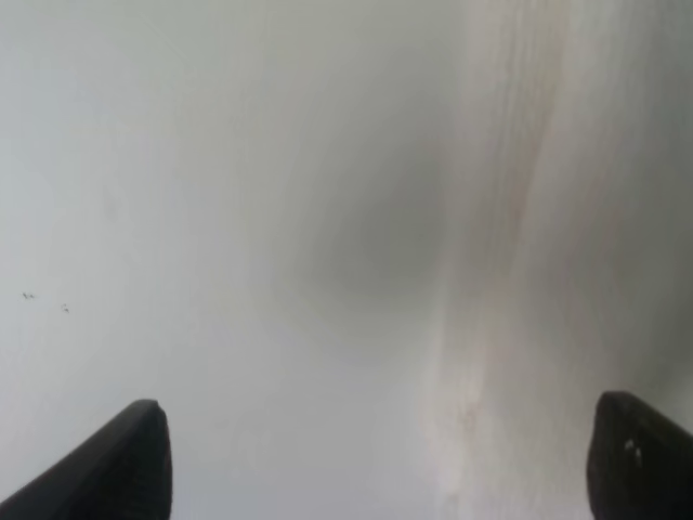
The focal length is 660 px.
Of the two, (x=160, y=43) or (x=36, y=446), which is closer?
(x=160, y=43)

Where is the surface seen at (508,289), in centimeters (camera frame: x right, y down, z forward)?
(3.6, 0.7, 14.6)

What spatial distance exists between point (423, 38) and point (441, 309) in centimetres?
6.0

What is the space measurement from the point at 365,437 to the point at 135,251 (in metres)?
0.074

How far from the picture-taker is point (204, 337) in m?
0.162

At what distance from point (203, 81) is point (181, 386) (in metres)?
0.076

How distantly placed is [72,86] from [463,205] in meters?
0.087

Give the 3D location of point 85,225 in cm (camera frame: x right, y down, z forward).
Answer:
(-6.0, -0.7, 15.3)

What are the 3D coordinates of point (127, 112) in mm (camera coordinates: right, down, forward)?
(-47, -31, 143)

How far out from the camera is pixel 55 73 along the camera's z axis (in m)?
0.141

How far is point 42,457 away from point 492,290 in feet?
0.411

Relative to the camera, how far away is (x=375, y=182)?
146 mm

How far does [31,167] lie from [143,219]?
0.087 feet

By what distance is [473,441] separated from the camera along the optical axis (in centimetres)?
16.3

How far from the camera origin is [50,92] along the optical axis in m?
0.142

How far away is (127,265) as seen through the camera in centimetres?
15.6

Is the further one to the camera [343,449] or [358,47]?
[343,449]

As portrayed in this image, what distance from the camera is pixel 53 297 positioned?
0.160m

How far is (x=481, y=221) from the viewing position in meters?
0.141

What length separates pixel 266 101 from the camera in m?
0.142
